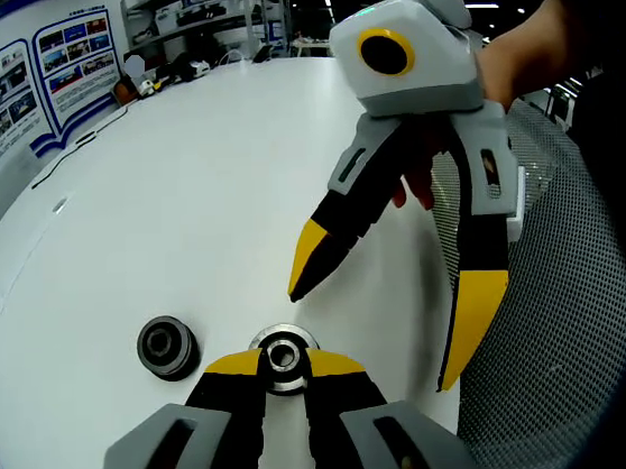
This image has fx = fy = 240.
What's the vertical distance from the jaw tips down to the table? 1.1 in
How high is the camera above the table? 6.1 in
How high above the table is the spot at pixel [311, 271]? 1.5 in
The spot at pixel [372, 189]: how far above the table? 2.7 in
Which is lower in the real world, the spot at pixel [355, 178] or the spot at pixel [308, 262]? the spot at pixel [308, 262]
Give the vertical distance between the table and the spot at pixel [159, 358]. 0.8 in
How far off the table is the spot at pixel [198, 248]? 0.0 in
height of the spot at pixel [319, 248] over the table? 1.9 in
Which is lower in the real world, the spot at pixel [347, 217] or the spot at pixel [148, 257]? the spot at pixel [148, 257]
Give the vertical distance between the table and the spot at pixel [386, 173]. 3.0 in
